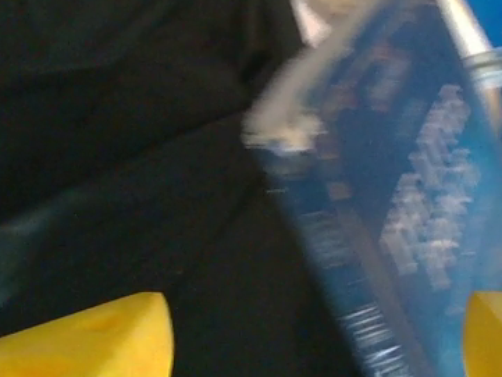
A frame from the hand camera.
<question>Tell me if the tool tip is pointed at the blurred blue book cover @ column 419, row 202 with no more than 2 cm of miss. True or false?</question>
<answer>false</answer>
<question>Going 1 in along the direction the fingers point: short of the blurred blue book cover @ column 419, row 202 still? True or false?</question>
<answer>true</answer>
